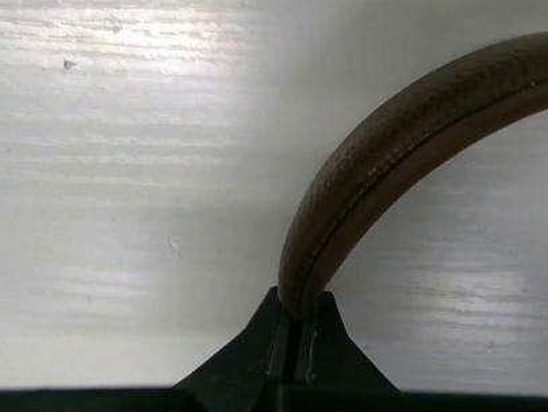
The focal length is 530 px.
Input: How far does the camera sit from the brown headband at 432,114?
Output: approximately 10.4 cm
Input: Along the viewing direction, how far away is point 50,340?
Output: approximately 15.6 cm
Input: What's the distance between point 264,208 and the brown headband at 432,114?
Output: approximately 5.5 cm
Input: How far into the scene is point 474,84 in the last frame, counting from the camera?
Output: approximately 10.3 cm
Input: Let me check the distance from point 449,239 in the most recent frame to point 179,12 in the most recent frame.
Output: approximately 9.0 cm
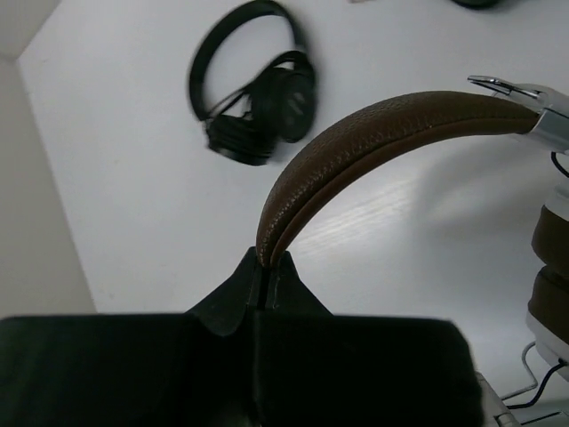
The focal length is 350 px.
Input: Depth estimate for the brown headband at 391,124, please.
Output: approximately 10.6 cm
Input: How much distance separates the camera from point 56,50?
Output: approximately 55.3 cm
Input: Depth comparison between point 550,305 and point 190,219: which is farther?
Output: point 190,219
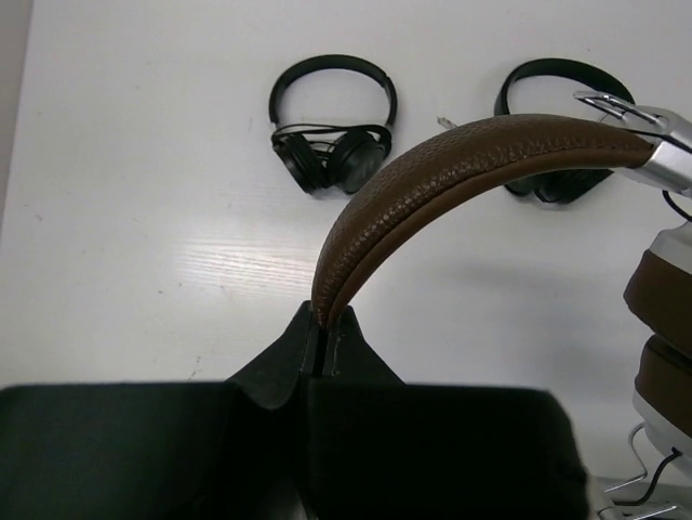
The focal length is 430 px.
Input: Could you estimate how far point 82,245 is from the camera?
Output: approximately 51.6 cm
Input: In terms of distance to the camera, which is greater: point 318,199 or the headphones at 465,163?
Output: point 318,199
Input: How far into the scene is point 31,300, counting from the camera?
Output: approximately 51.5 cm
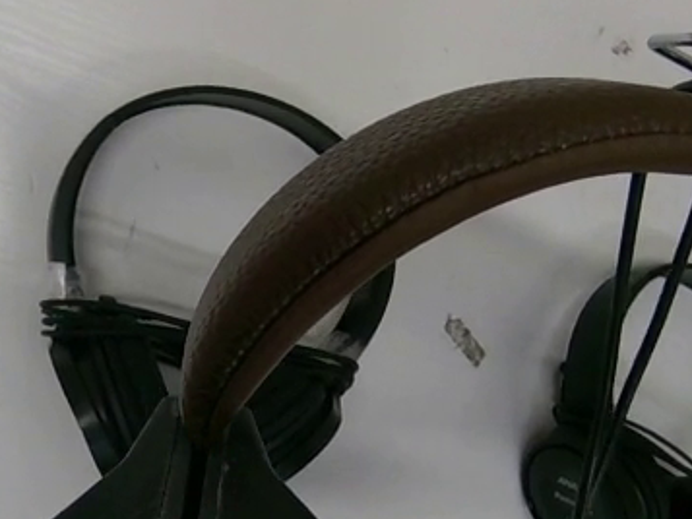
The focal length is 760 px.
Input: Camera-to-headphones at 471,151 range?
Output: approximately 11.5 cm
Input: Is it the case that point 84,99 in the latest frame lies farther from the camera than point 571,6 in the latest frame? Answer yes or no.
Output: no
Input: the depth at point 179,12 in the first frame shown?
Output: approximately 13.0 cm
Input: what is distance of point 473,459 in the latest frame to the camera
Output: approximately 39.9 cm
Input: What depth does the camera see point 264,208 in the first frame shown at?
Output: approximately 14.3 cm
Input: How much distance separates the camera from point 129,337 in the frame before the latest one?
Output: approximately 50.5 cm
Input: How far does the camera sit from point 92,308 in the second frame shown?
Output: approximately 54.7 cm
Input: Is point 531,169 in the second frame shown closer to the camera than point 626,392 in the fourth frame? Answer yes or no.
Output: yes
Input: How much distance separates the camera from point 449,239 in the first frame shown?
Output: approximately 14.4 cm
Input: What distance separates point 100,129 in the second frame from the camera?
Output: approximately 51.6 cm
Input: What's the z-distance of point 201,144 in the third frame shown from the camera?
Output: approximately 51.7 cm
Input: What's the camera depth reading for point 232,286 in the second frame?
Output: approximately 9.8 cm
